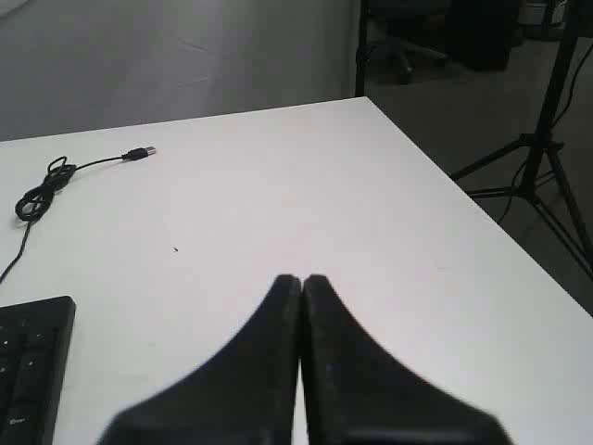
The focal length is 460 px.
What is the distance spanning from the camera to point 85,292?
0.364m

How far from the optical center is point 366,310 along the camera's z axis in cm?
34.0

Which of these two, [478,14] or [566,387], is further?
[478,14]

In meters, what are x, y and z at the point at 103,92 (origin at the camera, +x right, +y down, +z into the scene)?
(-0.395, -0.230, 0.946)

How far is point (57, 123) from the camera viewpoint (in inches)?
37.16

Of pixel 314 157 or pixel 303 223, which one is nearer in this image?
pixel 303 223

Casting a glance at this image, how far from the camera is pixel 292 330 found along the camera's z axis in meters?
0.086

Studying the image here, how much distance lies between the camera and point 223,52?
98.3cm

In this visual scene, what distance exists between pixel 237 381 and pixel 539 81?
2.876m

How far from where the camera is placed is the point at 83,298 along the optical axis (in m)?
0.359

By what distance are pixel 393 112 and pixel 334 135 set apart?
1733mm

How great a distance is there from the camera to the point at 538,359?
0.987 feet

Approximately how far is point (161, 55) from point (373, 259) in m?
0.746

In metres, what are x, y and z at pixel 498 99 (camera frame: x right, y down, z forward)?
(1.027, -0.527, 2.325)

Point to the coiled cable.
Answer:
[37,195]

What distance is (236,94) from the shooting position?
103.3 centimetres

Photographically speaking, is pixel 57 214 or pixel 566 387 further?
pixel 57 214

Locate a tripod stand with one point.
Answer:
[547, 139]

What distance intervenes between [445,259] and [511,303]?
2.41 inches
